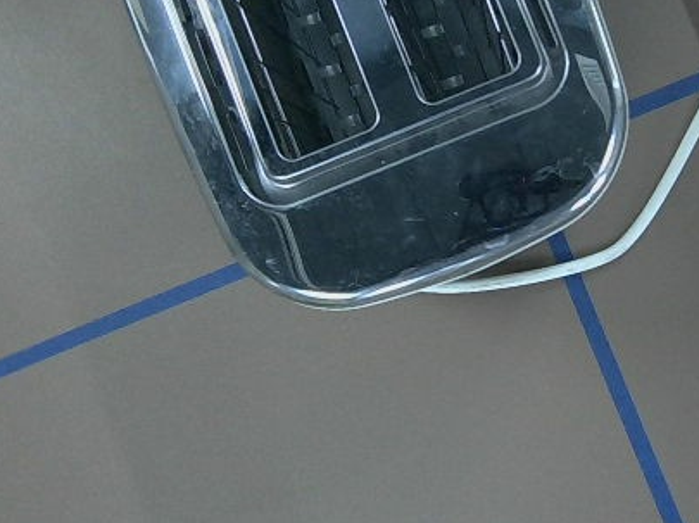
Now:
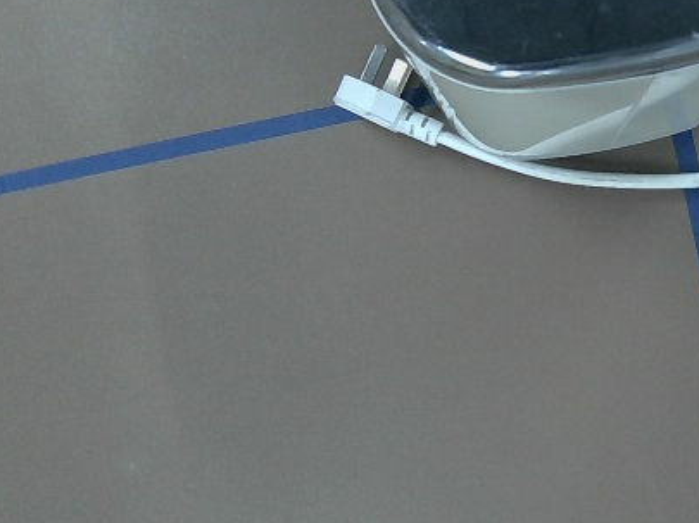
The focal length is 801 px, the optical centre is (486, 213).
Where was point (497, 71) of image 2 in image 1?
[343, 296]
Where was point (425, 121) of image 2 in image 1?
hidden
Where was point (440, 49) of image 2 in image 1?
[293, 289]
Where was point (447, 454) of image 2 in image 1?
out of view
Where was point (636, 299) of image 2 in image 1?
[539, 378]
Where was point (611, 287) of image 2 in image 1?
[517, 372]
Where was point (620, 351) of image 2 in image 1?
[534, 425]
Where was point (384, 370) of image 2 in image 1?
[335, 480]
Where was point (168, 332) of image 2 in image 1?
[142, 483]
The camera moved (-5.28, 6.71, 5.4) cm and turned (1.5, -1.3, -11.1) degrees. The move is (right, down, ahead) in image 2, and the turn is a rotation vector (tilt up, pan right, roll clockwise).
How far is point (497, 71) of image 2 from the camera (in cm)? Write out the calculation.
Match in image 1: (343, 296)
Lens distortion: small
Corrected for the turn = (343, 296) rotated by (-1.5, 1.3, 11.1) degrees = (346, 289)
Shift in y = 289 - 71 = 218 px
Pixels from centre = 289 - 213 = 76 px
Depth = (focal length * move down - pixels from centre * move ahead) / shift = (801 * 6.71 - 76 * 5.4) / 218 = (5374.71 - 410.4) / 218 = 4964.31 / 218 = 22.8 cm
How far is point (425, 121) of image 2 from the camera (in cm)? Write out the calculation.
Match in image 1: hidden, so can't triangulate
Depth ~ 39.4 cm
